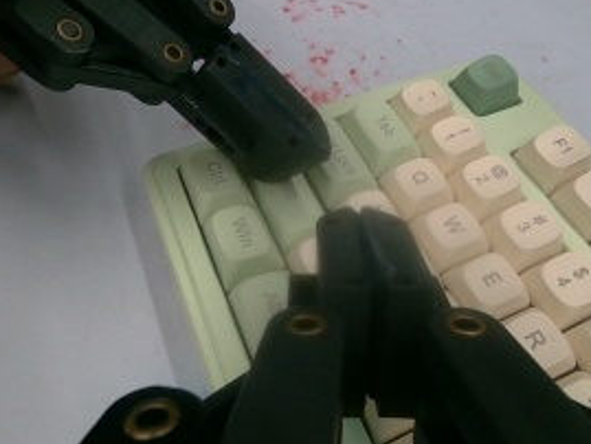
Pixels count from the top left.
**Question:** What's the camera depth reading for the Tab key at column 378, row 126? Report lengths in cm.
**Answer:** Depth: 15.5 centimetres.

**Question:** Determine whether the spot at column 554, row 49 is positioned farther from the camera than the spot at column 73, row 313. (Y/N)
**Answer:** Y

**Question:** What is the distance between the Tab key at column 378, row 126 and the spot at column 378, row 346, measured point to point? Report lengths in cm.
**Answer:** About 9.5 centimetres.

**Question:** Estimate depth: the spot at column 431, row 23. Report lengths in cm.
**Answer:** About 24.7 centimetres.

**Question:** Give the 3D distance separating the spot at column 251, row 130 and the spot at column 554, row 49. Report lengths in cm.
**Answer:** I'd say 19.4 centimetres.

